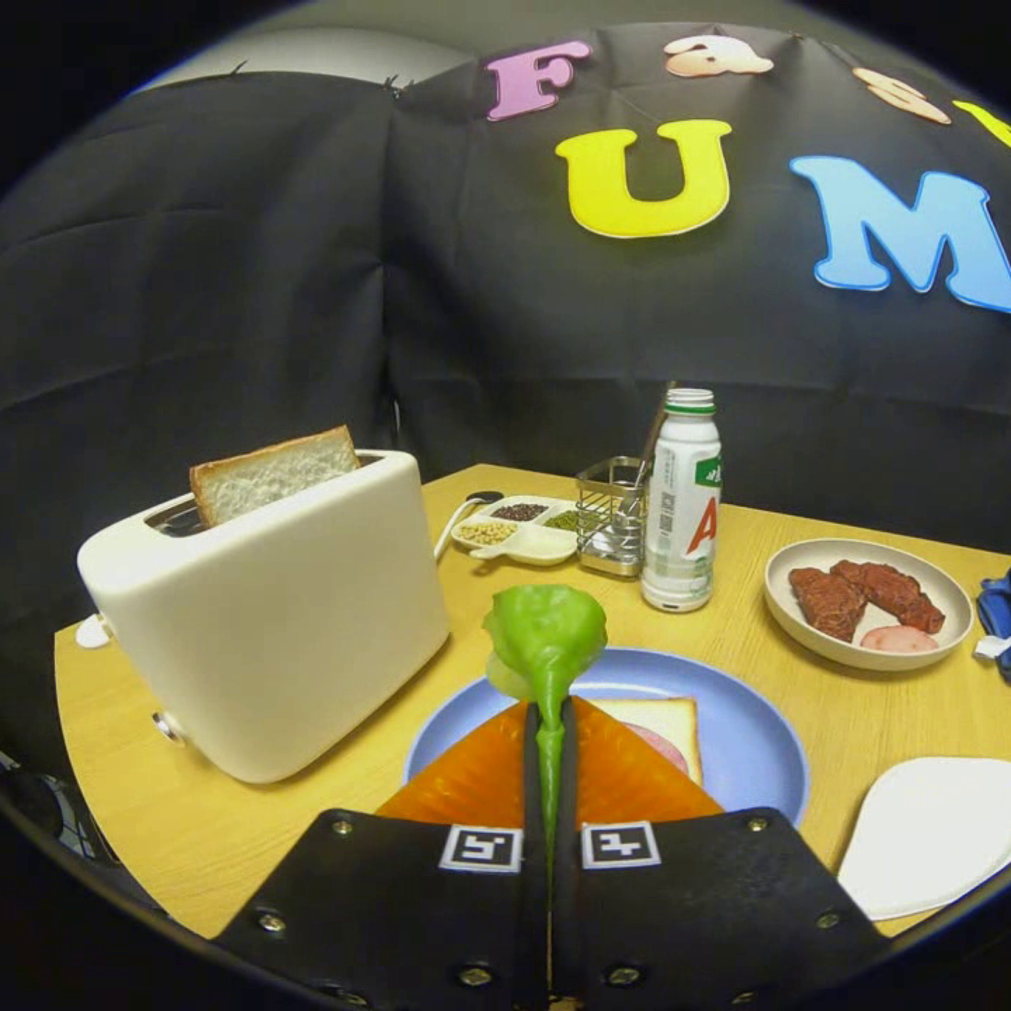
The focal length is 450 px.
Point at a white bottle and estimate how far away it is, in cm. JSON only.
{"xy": [681, 507], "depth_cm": 33.4}
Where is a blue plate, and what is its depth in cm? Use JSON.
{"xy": [751, 739], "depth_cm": 21.0}
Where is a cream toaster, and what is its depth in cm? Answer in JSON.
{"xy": [273, 619], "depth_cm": 18.3}
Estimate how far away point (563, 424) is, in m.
0.735
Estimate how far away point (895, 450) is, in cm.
47.9
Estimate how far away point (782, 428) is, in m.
0.561
